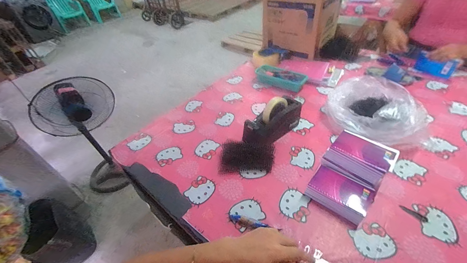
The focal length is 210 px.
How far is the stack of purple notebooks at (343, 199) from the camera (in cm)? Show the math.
Edges: (310, 180), (366, 213)
Real span ≈ 15.8 cm
Span in the image = √((366 - 310)² + (213 - 180)²) = 65 px
Depth = focal length · real span / span in the image = 210 · 15.8 / 65 = 51.0 cm
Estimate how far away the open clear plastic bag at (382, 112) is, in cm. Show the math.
Edges: (321, 108), (428, 134)
Real span ≈ 34.4 cm
Span in the image = √((428 - 321)² + (134 - 108)²) = 110 px
Depth = focal length · real span / span in the image = 210 · 34.4 / 110 = 65.7 cm
